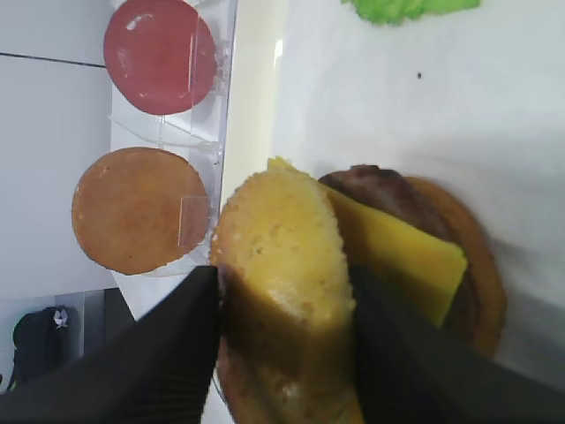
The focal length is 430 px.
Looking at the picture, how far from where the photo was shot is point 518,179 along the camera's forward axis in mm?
136

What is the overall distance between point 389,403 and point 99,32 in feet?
2.678

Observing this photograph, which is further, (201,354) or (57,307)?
(57,307)

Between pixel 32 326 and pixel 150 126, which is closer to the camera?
pixel 150 126

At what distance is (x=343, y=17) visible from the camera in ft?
0.663

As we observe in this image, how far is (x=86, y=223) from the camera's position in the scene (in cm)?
29.9

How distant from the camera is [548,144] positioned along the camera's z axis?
0.128 metres

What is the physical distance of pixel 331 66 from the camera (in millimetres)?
210

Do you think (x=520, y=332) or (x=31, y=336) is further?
(x=31, y=336)

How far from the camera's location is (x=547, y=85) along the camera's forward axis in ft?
0.420

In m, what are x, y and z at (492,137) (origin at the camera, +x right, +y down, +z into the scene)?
(0.068, -0.020, 0.143)

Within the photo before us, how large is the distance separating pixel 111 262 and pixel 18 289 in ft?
1.794

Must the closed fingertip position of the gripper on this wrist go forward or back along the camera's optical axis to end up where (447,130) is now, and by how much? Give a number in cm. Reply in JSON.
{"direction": "forward", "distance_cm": 3.4}

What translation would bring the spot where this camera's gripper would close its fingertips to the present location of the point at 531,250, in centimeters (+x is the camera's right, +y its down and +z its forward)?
(7.6, -0.9, 1.0)

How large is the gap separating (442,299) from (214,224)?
249 millimetres

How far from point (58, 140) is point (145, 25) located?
52.4cm

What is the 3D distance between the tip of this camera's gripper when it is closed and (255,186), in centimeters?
3.1

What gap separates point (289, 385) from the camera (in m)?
0.100

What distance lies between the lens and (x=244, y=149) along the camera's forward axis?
0.266 metres

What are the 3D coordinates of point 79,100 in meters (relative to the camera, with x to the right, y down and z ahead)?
(-0.354, -0.169, 0.748)

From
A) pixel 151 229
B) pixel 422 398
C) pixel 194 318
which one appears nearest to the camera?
pixel 422 398

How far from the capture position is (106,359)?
7.2 cm

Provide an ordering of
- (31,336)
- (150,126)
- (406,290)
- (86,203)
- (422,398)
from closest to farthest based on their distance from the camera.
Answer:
(422,398), (406,290), (86,203), (150,126), (31,336)

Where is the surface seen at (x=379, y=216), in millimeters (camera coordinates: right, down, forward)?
(28, 5, 128)

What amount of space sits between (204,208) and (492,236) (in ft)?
0.761

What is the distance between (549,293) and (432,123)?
2.74 inches

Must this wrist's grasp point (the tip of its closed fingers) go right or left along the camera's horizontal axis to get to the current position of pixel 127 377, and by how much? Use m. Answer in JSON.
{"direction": "left", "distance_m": 0.023}
